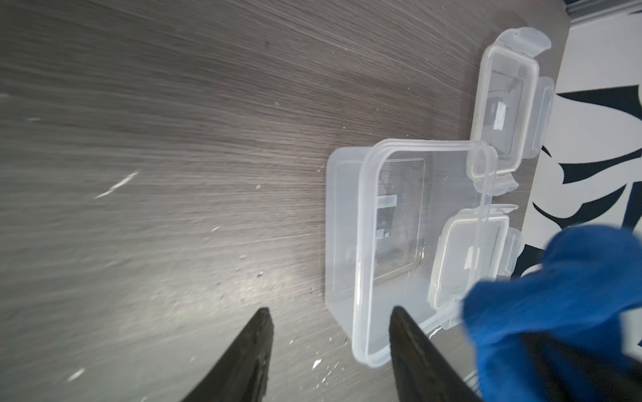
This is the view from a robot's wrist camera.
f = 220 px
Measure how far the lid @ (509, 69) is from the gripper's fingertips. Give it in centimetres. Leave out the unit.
44.1
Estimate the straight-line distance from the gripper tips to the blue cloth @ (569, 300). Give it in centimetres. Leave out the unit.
12.9
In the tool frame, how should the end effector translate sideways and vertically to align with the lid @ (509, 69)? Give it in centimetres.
right by 28.2 and up by 9.2
